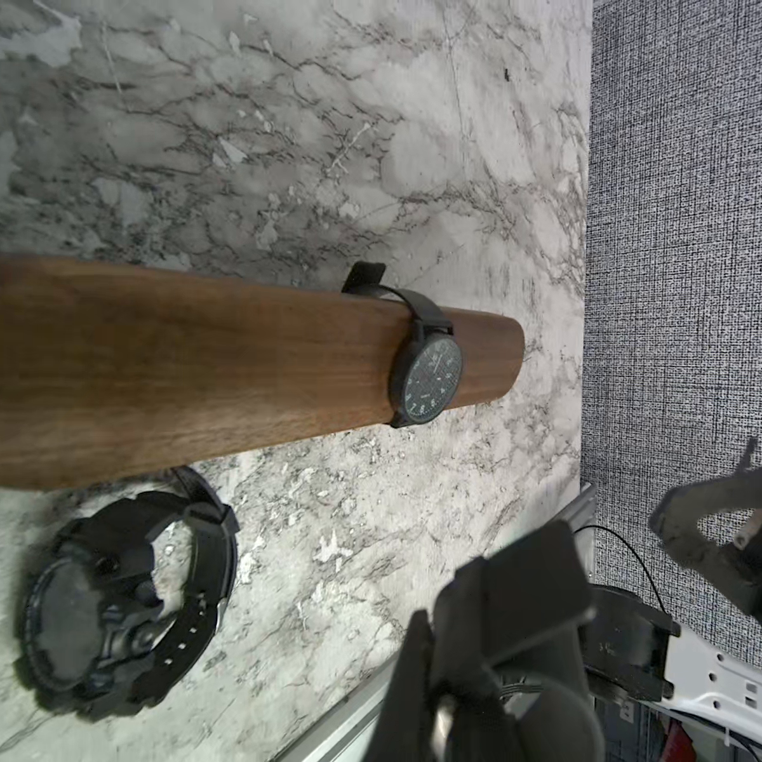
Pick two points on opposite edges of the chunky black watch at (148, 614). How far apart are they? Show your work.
Physical size ≈ 7.3 cm
Opposite edges: (57, 534), (198, 659)
Size in the image = sqrt((198 - 57)^2 + (659 - 534)^2) = 188 px
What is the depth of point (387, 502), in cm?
29.5
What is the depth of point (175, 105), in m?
0.18
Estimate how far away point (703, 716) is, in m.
0.35
